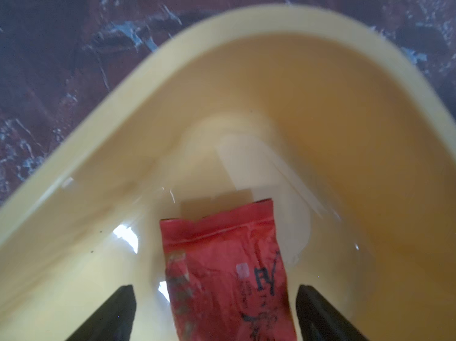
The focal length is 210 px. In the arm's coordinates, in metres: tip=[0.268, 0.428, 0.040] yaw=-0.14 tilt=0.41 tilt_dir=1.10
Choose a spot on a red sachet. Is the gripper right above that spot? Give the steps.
Red sachet: pixel (225, 270)
Going straight down, the gripper lands at: (216, 296)
Error right in the image ≈ 0.003 m
Error up in the image ≈ 0.015 m
Image right, in the arm's axes = (cos(yaw), sin(yaw)) = (cos(-0.14), sin(-0.14)) = (0.990, -0.140)
Image up, in the arm's axes = (-sin(yaw), cos(yaw)) = (0.140, 0.990)
Move = error right × image right + error up × image up = 0.003 × (0.990, -0.140) + 0.015 × (0.140, 0.990) = (0.005, 0.014) m
New position = tip + move = (0.268, 0.428) + (0.005, 0.014) = (0.273, 0.442) m
Length of the move = √(0.005² + 0.014²) = 0.015 m
Lined up (within 0.02 m)? 0.015 < 0.02, so yes
